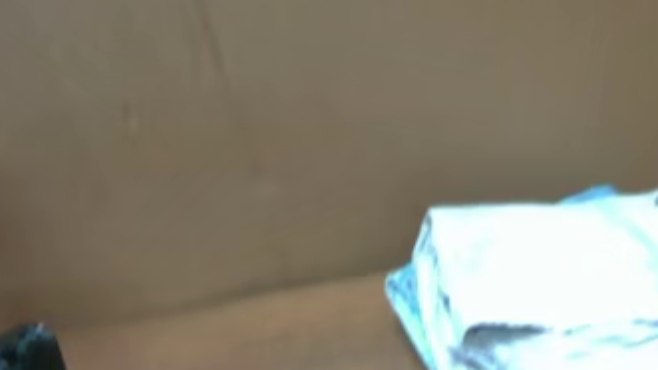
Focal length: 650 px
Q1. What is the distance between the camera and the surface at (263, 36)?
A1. Looking through the camera, the surface at (263, 36) is about 58.9 cm away.

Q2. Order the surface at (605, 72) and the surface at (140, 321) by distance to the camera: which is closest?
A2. In this photo, of the surface at (605, 72) and the surface at (140, 321), the one closer to the camera is the surface at (605, 72).

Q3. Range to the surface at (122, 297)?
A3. The surface at (122, 297) is at a depth of 74.9 cm.

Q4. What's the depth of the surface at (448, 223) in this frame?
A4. The camera sees the surface at (448, 223) at a depth of 59.8 cm.

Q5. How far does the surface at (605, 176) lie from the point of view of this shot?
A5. In camera coordinates, the surface at (605, 176) has a depth of 68.2 cm.

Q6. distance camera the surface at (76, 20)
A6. The scene depth at the surface at (76, 20) is 57.6 cm.

